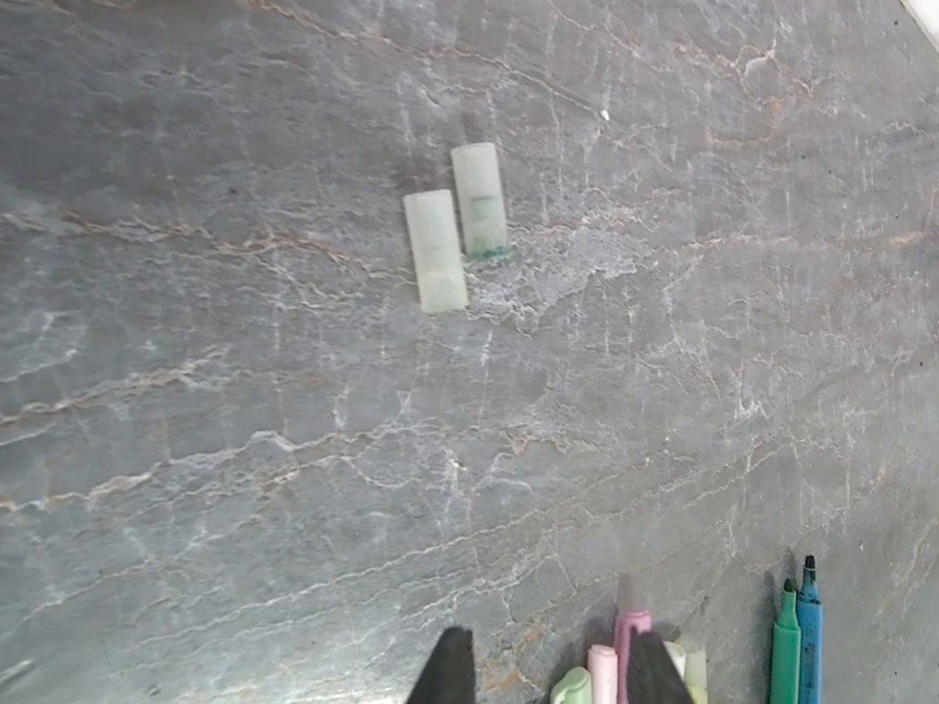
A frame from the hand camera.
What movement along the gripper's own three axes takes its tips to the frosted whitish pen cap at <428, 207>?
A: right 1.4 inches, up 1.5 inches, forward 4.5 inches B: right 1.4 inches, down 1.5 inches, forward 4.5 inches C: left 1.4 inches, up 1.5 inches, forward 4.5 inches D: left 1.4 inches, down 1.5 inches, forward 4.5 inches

C

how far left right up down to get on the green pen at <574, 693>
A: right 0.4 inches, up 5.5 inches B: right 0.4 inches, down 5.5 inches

B

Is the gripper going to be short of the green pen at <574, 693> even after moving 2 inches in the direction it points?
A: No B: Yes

B

